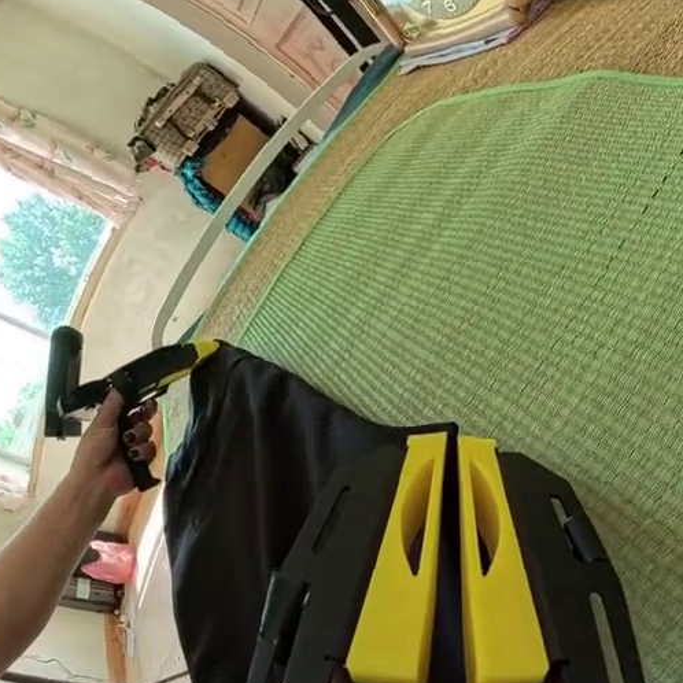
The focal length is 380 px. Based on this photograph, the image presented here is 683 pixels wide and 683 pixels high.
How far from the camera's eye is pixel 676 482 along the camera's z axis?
10.4 cm

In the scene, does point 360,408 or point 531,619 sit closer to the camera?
point 531,619

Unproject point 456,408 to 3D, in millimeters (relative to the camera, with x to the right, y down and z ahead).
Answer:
(66, 37, 215)

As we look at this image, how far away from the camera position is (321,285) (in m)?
0.44

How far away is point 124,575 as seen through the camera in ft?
8.82

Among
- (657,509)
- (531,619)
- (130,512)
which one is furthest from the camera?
(130,512)

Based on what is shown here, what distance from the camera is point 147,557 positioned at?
2.54m

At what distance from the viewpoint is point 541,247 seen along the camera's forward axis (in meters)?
0.22

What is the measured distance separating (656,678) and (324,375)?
0.32m

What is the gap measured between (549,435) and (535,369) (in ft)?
0.13

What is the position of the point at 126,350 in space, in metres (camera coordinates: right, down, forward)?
(-1.696, -0.018, 2.914)

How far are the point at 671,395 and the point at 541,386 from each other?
6.7 centimetres

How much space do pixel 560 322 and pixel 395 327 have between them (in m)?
0.13

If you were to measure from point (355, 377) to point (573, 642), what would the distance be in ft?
0.87

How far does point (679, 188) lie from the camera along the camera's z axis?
0.533 feet

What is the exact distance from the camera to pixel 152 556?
2.46m

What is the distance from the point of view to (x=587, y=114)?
252 mm

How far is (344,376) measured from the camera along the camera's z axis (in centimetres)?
31.9

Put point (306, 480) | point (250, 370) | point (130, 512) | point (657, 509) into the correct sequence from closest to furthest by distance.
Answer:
point (657, 509) < point (306, 480) < point (250, 370) < point (130, 512)

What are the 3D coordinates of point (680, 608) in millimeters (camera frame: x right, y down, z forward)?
(122, 92, 78)

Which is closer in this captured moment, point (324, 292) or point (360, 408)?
point (360, 408)

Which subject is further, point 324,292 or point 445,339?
point 324,292

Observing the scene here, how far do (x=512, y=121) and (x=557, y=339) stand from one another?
0.26 meters
